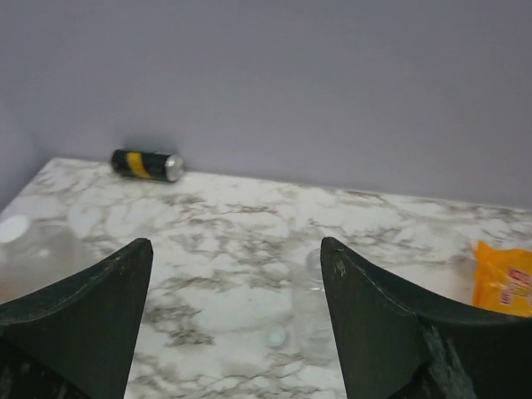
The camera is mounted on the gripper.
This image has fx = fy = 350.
distance from fingertips to the small white cap at pixel [274, 337], in m? Tell me briefly.
approx 0.381 m

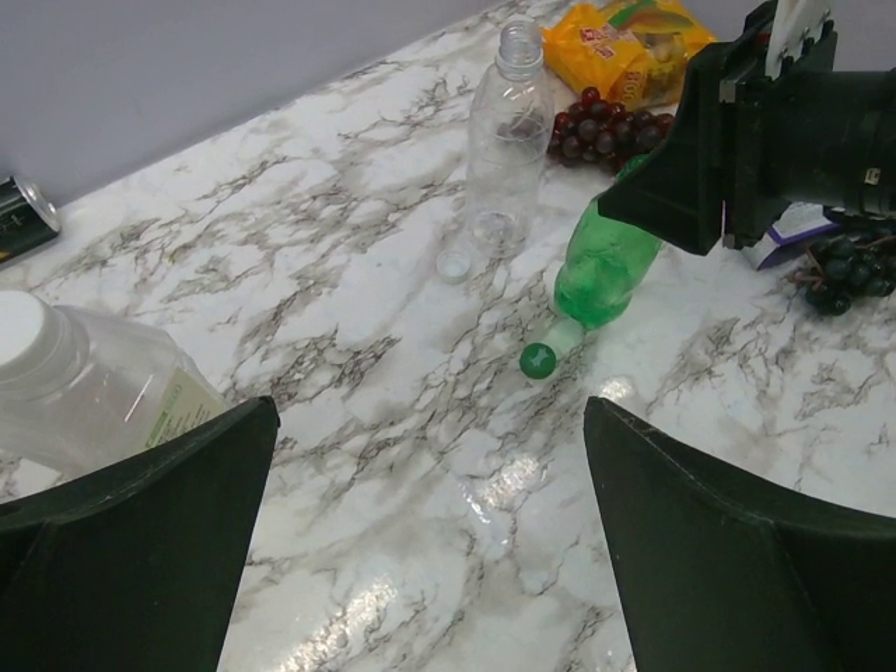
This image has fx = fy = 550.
distance from fingertips to the white cap at pixel [18, 329], in m? Tell me briefly.
approx 0.189 m

